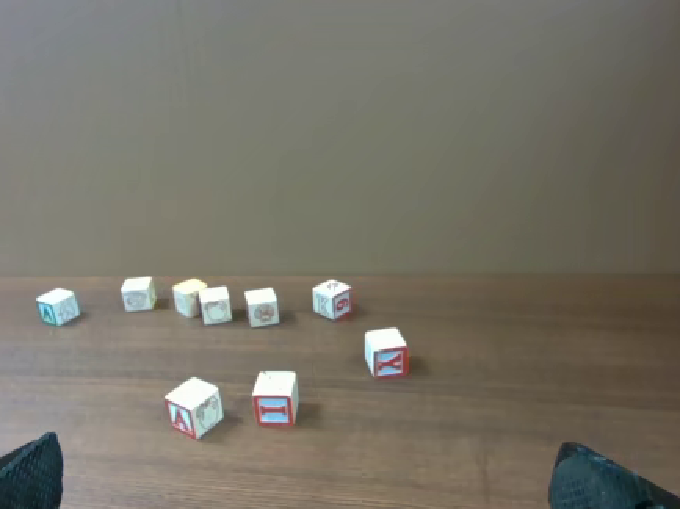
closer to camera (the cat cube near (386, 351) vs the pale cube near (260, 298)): the cat cube
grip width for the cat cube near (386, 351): 0.03 m
